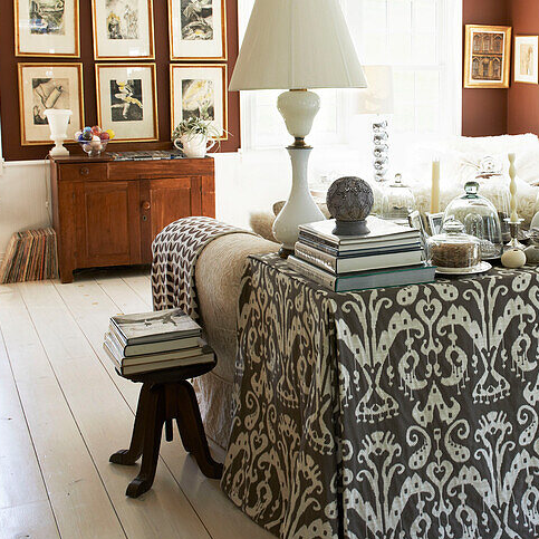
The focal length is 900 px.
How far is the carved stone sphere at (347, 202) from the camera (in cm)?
268.6
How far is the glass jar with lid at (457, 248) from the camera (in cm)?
278.1
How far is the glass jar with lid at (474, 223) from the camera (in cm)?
309.4
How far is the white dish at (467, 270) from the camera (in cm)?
275.2
